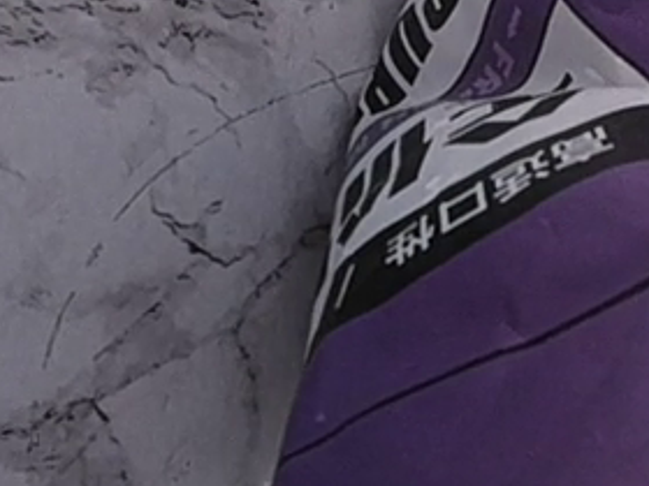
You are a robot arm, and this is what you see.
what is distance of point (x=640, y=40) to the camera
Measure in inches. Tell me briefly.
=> Looking through the camera, point (x=640, y=40) is about 4.6 inches away.
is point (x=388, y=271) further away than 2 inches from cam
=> yes
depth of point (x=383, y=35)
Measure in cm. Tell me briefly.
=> From the viewpoint of this photo, point (x=383, y=35) is 20.8 centimeters away.
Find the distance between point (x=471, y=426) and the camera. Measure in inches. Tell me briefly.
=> The range from the camera to point (x=471, y=426) is 3.1 inches.
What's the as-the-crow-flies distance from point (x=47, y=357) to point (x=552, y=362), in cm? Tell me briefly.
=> The segment joining point (x=47, y=357) and point (x=552, y=362) has a length of 9.0 centimeters.
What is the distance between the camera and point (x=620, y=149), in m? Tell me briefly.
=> From where the picture was taken, point (x=620, y=149) is about 0.093 meters away.
